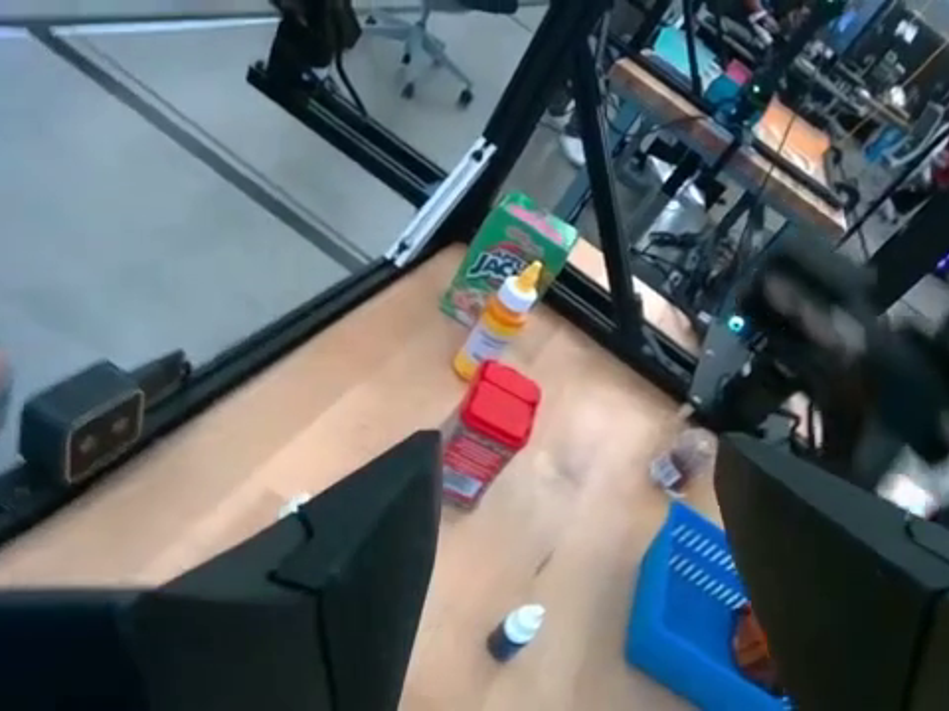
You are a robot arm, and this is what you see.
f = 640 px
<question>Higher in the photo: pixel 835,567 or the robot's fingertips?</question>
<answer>the robot's fingertips</answer>
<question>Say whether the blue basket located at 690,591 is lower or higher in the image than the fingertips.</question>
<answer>lower</answer>
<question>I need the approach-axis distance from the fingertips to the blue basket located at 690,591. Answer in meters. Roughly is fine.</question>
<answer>0.30 m</answer>
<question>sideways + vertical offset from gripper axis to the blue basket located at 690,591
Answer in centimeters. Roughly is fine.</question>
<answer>right 12 cm, down 29 cm</answer>
